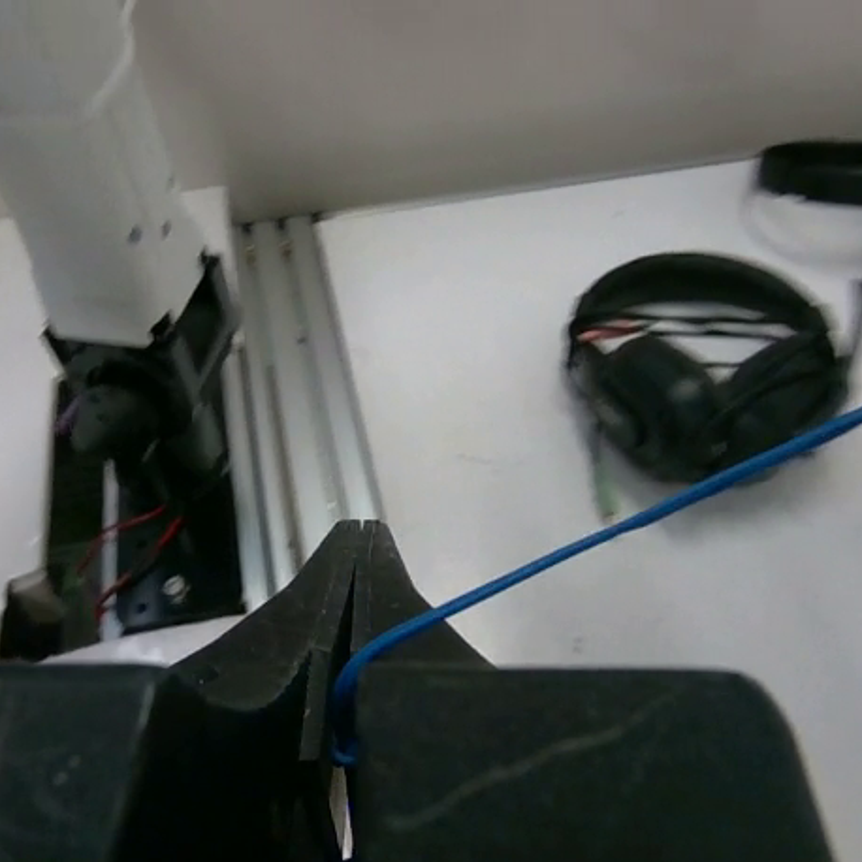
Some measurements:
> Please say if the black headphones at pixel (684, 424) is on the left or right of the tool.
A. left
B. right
B
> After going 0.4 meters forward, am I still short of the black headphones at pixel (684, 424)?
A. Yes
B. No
B
